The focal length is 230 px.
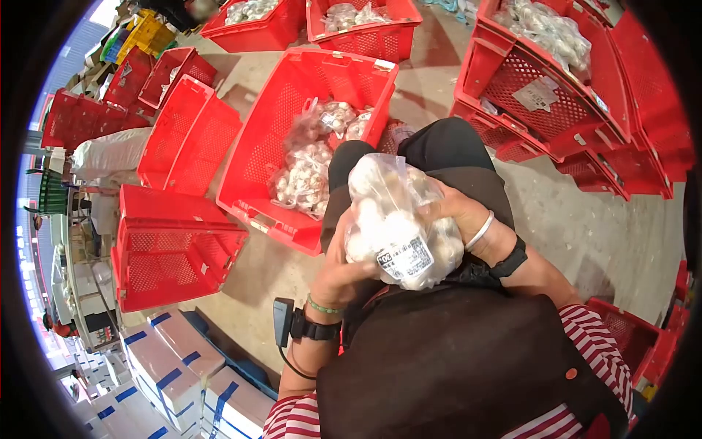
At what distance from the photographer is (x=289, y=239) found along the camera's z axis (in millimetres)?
604

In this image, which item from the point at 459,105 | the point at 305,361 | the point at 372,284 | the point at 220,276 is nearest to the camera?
the point at 305,361

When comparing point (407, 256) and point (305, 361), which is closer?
point (407, 256)

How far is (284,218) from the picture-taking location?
2.475 feet

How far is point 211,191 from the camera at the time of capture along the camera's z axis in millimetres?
987

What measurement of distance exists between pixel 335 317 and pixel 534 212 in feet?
3.082

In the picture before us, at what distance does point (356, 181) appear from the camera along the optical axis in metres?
0.284

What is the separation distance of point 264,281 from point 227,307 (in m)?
0.321

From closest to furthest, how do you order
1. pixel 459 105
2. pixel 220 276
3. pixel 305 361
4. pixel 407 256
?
pixel 407 256 < pixel 305 361 < pixel 459 105 < pixel 220 276

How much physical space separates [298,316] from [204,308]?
1155mm

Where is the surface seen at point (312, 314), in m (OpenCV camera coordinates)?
(-0.064, 0.128, 0.287)

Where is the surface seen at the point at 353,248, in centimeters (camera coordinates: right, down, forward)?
(-0.7, 3.2, 26.9)

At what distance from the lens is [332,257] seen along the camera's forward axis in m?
0.283

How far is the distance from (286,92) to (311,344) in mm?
815

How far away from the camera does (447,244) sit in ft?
0.838

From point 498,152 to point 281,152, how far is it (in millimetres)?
900

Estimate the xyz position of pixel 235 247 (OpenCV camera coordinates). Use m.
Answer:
(-0.583, 0.121, 0.942)

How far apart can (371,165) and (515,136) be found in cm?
60.4

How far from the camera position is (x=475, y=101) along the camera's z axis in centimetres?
51.0

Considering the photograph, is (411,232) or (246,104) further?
(246,104)

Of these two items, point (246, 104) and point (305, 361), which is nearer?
point (305, 361)

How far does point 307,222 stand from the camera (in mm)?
833

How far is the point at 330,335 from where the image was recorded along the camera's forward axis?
289mm
